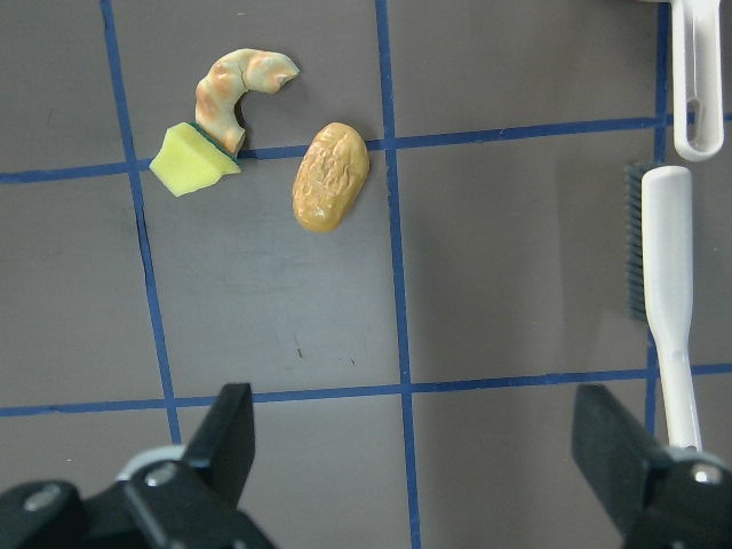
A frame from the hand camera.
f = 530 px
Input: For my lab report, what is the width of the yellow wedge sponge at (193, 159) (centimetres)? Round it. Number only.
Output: 5
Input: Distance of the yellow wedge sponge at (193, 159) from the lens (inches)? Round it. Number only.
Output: 17
